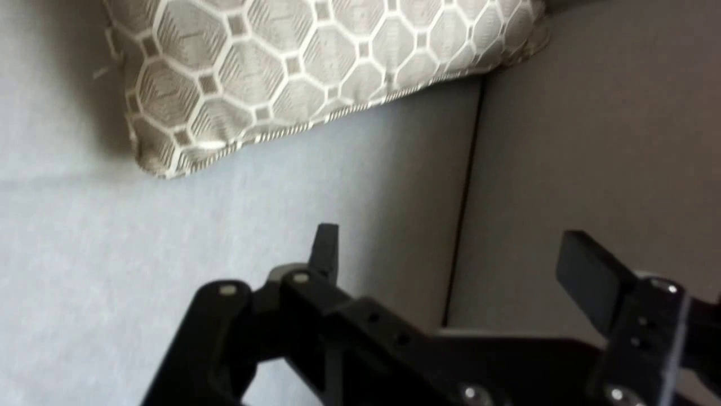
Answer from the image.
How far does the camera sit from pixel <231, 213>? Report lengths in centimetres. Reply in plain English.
From the viewpoint of this photo, pixel <231, 213> is 39.8 centimetres away.

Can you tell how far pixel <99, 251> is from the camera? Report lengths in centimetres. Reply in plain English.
From where the picture was taken, pixel <99, 251> is about 34.6 centimetres away.

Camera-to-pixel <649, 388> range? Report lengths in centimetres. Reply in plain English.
Seen from the camera, pixel <649, 388> lies at a depth of 7.0 centimetres.

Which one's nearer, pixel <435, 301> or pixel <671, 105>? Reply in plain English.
Between pixel <435, 301> and pixel <671, 105>, the lens is nearest to pixel <671, 105>.

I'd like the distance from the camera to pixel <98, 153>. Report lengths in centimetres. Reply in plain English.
Seen from the camera, pixel <98, 153> lies at a depth of 34.4 centimetres.

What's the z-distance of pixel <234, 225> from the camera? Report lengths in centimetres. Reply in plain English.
Seen from the camera, pixel <234, 225> lies at a depth of 39.9 centimetres.

